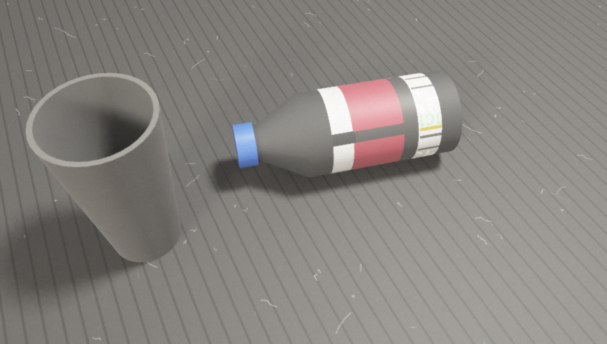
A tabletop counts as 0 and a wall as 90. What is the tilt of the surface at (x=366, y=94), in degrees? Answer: 1
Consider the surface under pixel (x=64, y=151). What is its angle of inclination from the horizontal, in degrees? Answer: 85
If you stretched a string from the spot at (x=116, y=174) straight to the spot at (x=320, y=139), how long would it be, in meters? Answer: 0.134
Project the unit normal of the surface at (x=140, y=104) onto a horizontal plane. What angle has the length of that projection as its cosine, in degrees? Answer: 5
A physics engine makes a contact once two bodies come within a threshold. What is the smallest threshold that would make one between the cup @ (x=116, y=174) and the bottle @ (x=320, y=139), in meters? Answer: 0.046
